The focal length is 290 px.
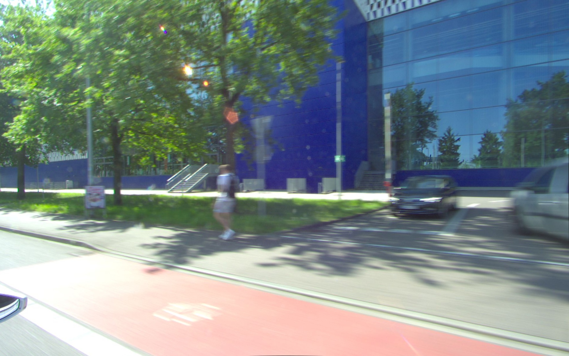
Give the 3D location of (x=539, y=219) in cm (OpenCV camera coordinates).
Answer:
(542, 73, 619)

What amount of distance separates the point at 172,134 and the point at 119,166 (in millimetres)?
3955

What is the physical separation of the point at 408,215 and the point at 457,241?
4912 millimetres

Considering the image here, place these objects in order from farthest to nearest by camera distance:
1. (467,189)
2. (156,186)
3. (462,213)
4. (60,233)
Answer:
(156,186) > (467,189) > (462,213) > (60,233)

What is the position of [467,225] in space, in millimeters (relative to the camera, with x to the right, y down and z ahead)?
(5415, 1211, 8630)

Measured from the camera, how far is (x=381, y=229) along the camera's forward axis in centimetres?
837

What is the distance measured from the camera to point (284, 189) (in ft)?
92.4

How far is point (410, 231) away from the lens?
25.8 feet

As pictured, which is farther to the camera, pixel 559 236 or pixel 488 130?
pixel 488 130

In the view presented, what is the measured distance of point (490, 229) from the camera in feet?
26.1

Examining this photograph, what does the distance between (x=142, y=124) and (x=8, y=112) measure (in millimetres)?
14099

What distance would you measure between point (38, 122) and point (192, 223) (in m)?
12.6

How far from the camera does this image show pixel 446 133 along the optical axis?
89.0 ft

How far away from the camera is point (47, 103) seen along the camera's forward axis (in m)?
13.9

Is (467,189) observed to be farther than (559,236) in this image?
Yes

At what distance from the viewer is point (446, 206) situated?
10.4 metres

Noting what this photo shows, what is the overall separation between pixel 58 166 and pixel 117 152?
4716cm

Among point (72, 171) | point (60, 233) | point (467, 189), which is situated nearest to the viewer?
point (60, 233)

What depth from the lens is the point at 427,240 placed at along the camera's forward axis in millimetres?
6648

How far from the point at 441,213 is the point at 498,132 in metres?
20.6

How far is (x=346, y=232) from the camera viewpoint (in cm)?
804

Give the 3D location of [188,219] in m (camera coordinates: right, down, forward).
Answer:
(-3.13, 1.12, 9.44)
